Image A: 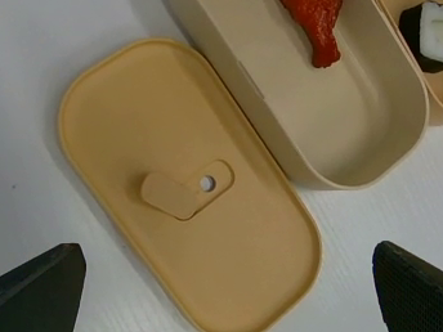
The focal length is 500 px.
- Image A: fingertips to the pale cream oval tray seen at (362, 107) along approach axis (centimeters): 19
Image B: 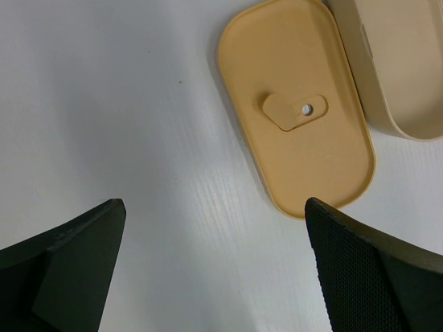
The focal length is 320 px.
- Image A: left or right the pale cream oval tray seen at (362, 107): right
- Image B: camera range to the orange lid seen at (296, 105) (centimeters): 26
